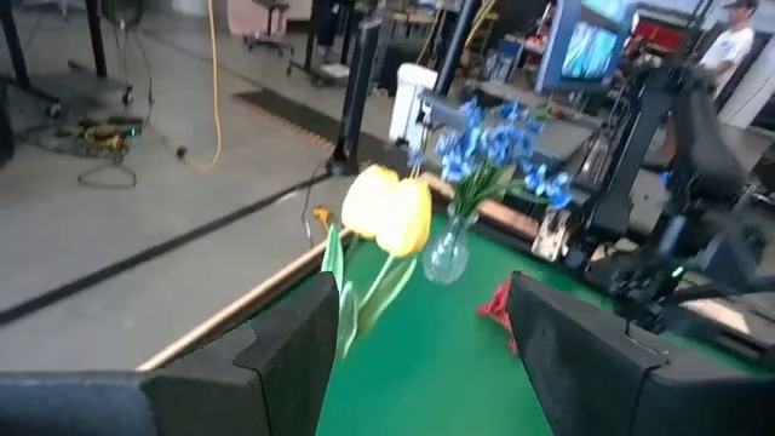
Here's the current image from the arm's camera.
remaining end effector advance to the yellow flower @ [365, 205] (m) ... 0.152
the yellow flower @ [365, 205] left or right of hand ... left
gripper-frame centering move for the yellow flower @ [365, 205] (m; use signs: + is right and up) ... [-0.028, -0.023]
